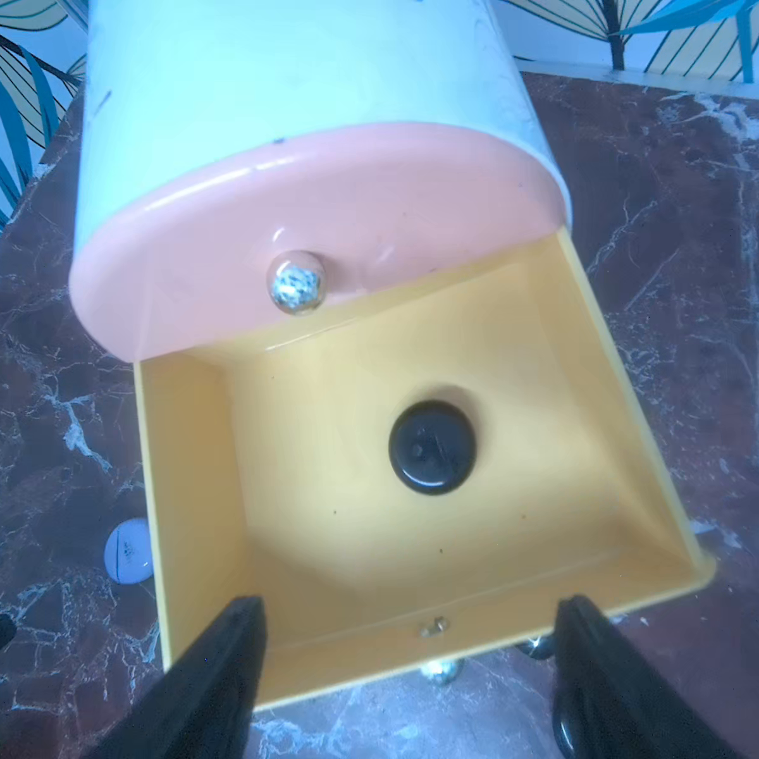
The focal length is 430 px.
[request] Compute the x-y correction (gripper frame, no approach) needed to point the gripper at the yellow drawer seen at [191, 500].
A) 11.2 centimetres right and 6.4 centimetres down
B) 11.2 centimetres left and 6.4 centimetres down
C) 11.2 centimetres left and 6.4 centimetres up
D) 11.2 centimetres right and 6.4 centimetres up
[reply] B
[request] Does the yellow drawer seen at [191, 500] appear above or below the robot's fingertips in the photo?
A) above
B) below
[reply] A
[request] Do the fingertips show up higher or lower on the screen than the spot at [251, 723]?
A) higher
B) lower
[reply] A
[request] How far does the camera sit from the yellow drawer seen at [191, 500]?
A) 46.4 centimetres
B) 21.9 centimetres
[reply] B
